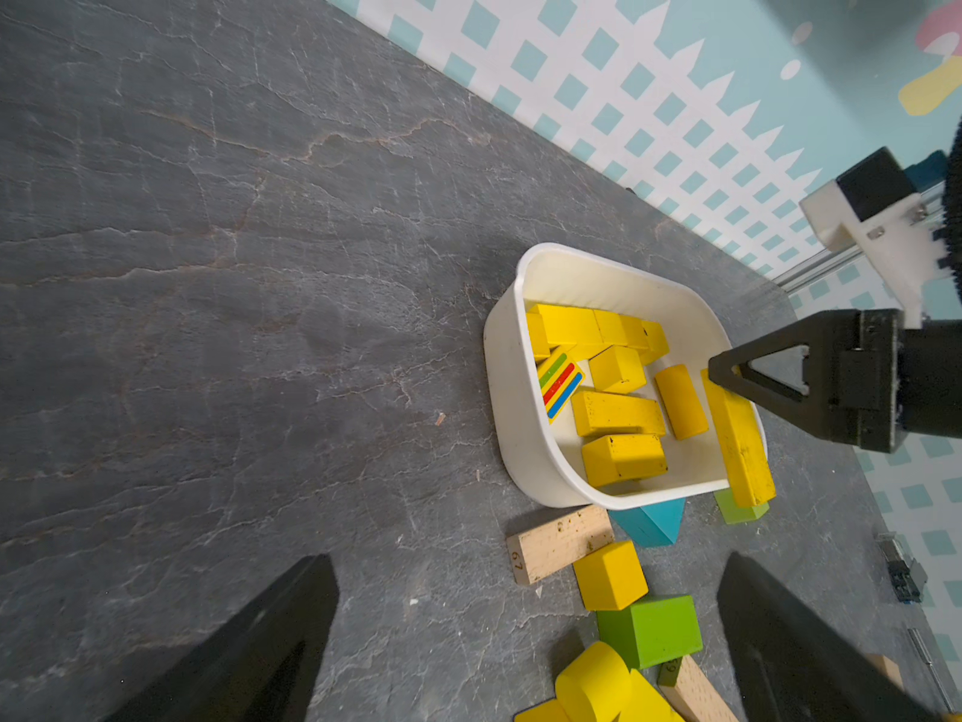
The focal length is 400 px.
The side offset from the fingertips to the white bin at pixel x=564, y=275 works out to 31 mm to the right.
To bring the tool in line with the small yellow block at pixel x=677, y=388, nudge it right.
